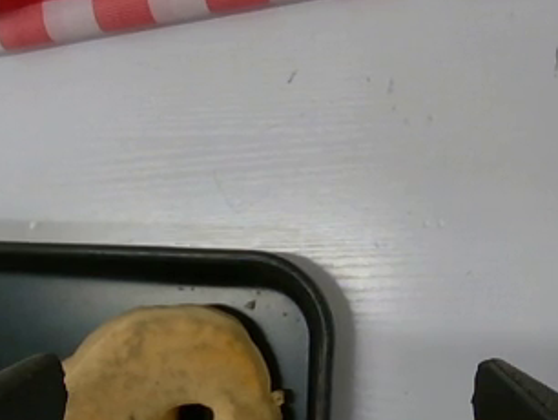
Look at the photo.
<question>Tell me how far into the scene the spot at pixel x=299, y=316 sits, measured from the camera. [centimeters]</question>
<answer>32.3 centimeters, roughly.</answer>
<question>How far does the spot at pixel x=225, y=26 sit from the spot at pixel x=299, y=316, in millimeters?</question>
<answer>142 millimeters or so.</answer>
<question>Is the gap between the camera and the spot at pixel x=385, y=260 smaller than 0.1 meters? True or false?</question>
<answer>false</answer>
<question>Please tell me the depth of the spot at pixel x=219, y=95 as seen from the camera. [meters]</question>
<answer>Roughly 0.347 meters.</answer>
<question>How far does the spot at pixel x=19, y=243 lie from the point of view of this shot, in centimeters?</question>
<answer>It's roughly 35.3 centimeters from the lens.</answer>
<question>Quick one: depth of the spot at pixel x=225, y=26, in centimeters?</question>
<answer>Estimated at 34.9 centimeters.</answer>
